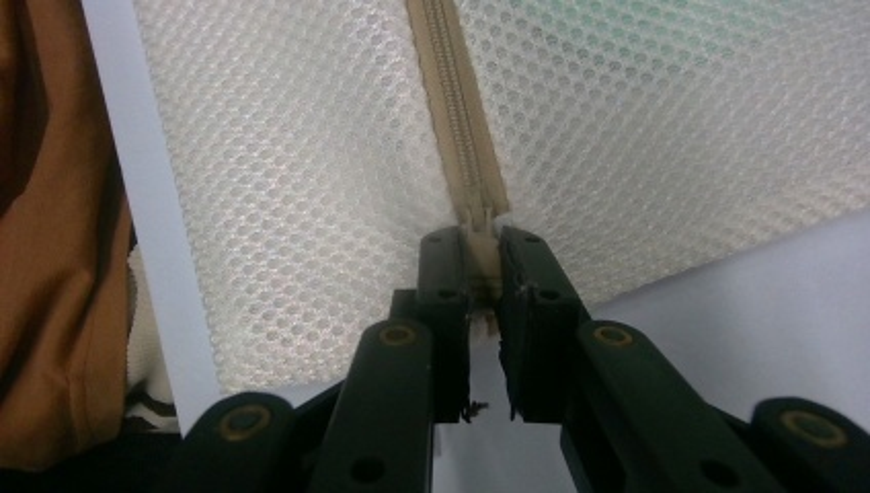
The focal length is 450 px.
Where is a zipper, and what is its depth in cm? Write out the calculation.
Location: (475, 183)
Edge pixels: (442, 154), (492, 143)
Size in pixels = √((492 − 442)² + (154 − 143)²) = 51 px
Physical size ≈ 1.2 cm
Distance from the camera = focal length × physical size / size in pixels = 450 × 1.2 / 51 = 10.6 cm
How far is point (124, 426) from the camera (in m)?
0.21
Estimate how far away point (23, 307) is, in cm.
18.6
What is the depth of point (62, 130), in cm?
18.4
